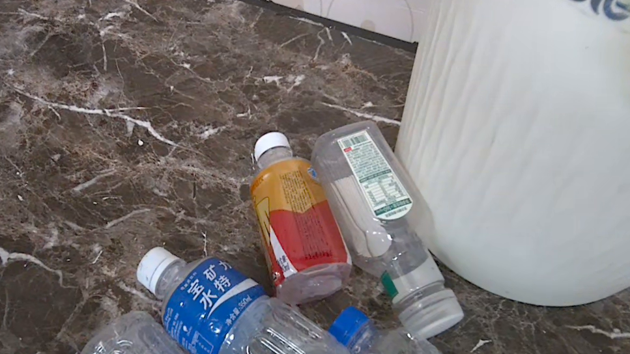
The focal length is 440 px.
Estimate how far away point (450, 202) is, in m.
0.300
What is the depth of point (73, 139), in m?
0.439
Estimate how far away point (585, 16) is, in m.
0.164
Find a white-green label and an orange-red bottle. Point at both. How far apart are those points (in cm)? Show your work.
White-green label: pixel (388, 200), depth ≈ 32.0 cm
Orange-red bottle: pixel (306, 252), depth ≈ 30.4 cm
Difference in the image plane ≈ 7.1 cm
Depth difference = 32.0 − 30.4 = 1.6 cm
Straight-line distance = √(difference in the image plane² + depth difference²) = √(7.1² + 1.6²) = 7.3 cm
